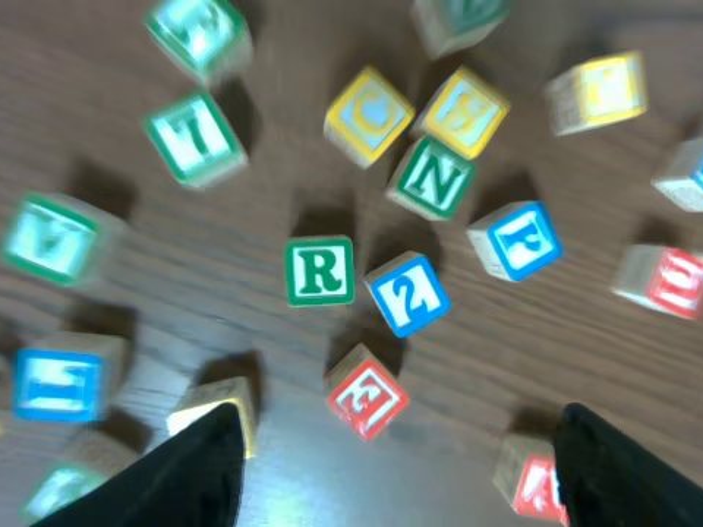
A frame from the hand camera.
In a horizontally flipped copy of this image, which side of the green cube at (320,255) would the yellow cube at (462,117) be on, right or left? left
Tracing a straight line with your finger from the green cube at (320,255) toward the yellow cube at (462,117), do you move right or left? right
